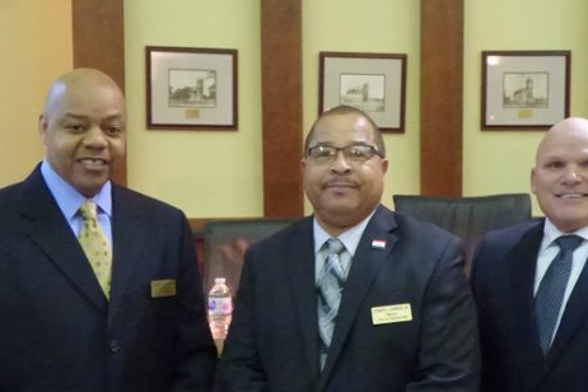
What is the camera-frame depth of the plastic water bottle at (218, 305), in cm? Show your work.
Edges: (220, 277), (220, 342)
True span parallel to the image plane ~ 23.4 cm
Span in pixels = 342 - 277 = 65 px
Focal length ~ 660 px
Depth = focal length * true span / span in pixels = 660 * 23.4 / 65 = 237.6 cm
